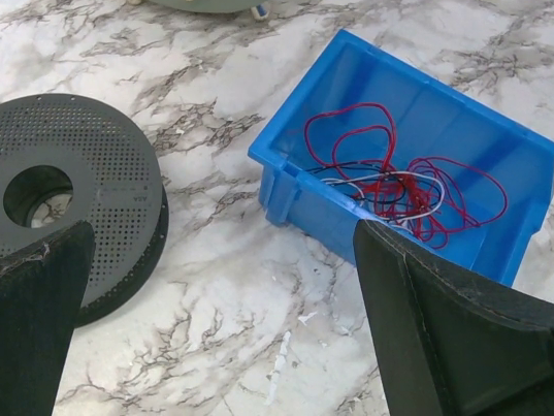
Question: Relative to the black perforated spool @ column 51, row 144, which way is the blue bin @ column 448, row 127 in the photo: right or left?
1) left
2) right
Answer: 2

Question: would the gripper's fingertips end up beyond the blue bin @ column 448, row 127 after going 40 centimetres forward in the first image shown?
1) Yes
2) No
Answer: 1

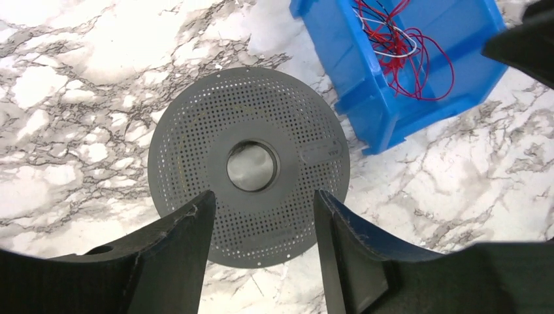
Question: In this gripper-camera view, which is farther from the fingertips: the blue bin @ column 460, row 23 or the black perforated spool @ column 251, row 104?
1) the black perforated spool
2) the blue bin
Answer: 2

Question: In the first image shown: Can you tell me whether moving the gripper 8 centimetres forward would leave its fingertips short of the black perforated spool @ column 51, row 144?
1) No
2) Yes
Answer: 2

